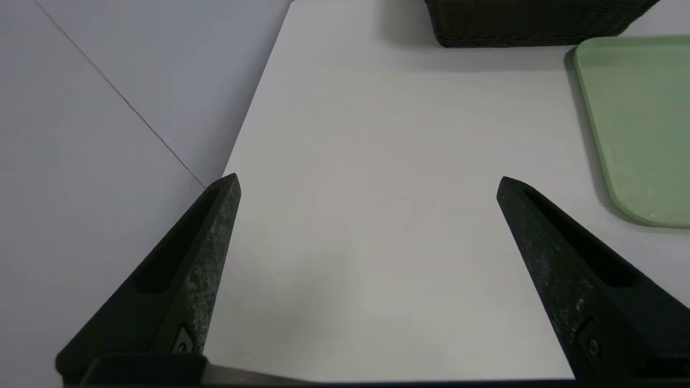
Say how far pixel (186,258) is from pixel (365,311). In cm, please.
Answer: 26.0
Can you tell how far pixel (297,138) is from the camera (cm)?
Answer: 44.3
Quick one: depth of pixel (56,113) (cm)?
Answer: 25.6
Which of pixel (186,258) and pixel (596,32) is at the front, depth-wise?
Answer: pixel (186,258)
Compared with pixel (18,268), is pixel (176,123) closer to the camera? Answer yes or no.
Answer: No
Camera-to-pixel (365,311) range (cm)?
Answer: 31.9
